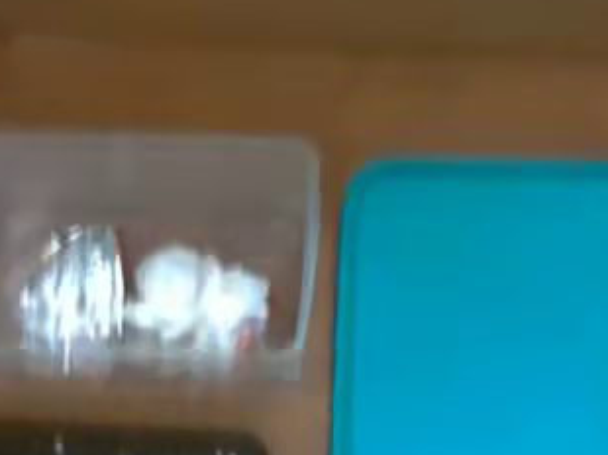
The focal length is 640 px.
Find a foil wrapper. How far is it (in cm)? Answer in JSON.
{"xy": [73, 289], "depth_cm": 53.3}
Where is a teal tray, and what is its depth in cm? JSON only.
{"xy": [526, 377], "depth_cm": 51.9}
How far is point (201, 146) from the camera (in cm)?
51.3
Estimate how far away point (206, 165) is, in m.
0.531
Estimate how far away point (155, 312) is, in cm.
52.6
